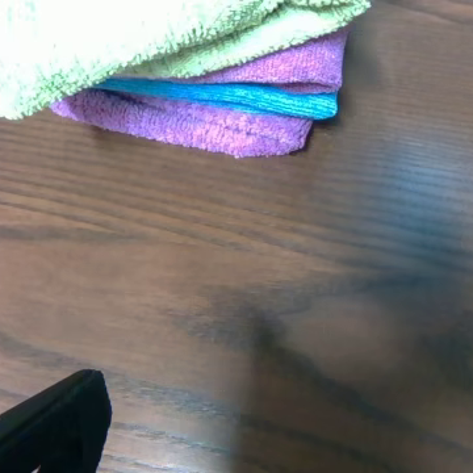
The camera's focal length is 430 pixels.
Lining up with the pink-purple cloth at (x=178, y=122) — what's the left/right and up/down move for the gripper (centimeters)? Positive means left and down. [+6.5, -2.5]
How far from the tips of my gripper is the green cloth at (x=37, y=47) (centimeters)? 15.9
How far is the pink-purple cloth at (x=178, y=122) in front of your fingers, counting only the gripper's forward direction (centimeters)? 16.9
